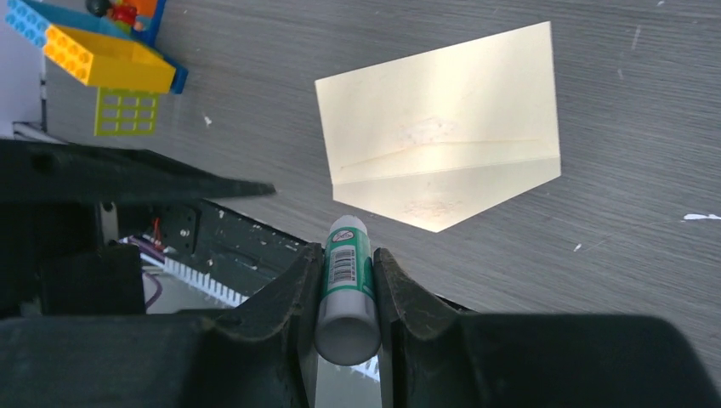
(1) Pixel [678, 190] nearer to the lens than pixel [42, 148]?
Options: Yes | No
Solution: No
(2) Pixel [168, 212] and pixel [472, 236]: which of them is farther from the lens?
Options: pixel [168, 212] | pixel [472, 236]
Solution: pixel [168, 212]
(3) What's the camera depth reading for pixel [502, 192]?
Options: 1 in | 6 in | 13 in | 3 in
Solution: 13 in
